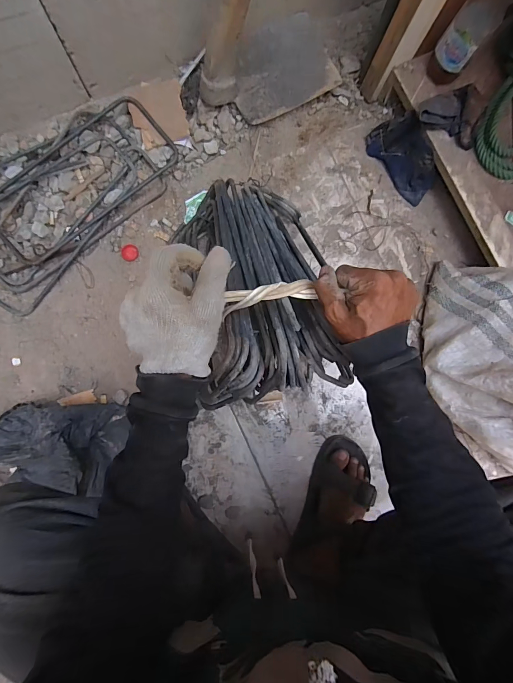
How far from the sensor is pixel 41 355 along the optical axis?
0.62 metres

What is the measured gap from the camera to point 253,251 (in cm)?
48.5

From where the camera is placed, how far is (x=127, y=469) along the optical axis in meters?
0.30

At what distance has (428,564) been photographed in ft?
1.01

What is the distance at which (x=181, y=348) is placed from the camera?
0.29 metres

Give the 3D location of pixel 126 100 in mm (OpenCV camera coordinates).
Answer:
(-241, -446, 621)

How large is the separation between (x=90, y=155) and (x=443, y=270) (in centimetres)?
71.7

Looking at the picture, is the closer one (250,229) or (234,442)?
(250,229)

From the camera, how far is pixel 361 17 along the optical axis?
2.317 ft

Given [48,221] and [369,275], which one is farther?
[48,221]

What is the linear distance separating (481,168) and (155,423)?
0.72 meters

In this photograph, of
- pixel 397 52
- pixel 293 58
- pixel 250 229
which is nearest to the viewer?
pixel 250 229

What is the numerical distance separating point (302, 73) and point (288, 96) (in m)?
0.05

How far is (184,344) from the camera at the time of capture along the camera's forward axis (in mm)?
288

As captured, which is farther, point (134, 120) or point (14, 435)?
point (134, 120)

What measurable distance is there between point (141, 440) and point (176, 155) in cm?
56.9

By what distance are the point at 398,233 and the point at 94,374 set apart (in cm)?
66.2

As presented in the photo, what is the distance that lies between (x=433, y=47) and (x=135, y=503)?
0.85m

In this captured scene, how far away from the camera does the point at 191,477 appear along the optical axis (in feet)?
2.06

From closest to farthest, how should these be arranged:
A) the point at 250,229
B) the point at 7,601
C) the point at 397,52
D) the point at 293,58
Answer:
the point at 7,601, the point at 250,229, the point at 397,52, the point at 293,58

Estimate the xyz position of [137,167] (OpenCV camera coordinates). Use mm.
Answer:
(-229, -336, 646)

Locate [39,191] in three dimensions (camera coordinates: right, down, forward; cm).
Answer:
(-40.7, -28.2, 63.1)

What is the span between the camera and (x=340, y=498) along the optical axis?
1.977 ft
